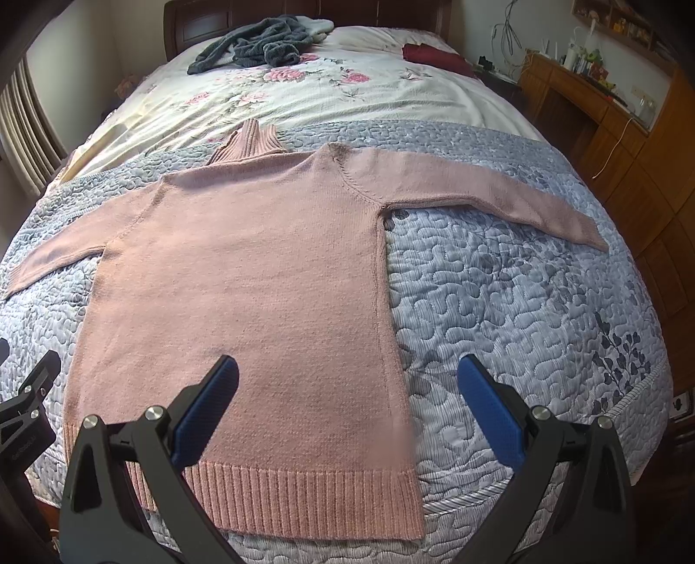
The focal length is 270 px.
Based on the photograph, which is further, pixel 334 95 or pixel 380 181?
pixel 334 95

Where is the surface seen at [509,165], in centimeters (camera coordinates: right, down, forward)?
(32.0, -23.6, 42.0)

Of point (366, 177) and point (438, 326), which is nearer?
point (438, 326)

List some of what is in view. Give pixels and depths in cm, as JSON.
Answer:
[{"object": "bed", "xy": [329, 91], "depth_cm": 60.6}]

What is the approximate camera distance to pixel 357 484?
185 mm

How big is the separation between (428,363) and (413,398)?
0.037m

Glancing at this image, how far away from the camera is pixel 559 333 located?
0.806 feet

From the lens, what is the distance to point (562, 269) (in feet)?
0.961

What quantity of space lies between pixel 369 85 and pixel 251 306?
0.733 m

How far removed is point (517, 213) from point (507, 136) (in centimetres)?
33.8

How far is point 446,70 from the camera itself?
32.52 inches

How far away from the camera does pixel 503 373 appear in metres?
0.235

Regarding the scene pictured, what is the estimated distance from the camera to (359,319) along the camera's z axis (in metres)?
0.261

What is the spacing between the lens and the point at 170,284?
0.953 ft

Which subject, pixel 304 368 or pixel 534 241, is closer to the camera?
pixel 304 368

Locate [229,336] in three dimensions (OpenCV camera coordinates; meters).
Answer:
(-0.124, 0.054, 0.254)

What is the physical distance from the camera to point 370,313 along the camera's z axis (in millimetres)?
263

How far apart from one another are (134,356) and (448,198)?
1.500 ft
